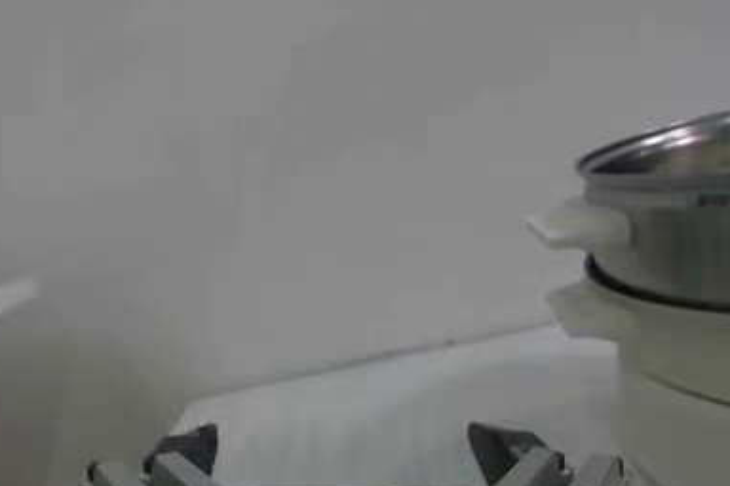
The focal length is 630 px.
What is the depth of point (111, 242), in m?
0.773
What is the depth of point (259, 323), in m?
0.784
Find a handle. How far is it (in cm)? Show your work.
Position in the image: (578, 224)
Opposite edges: (527, 224), (630, 224)
Apparent size = 630 - 527 = 103 px
True size ≈ 6.5 cm
Depth = focal length · true size / apparent size = 630 · 6.5 / 103 = 39.8 cm
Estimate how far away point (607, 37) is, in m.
0.663
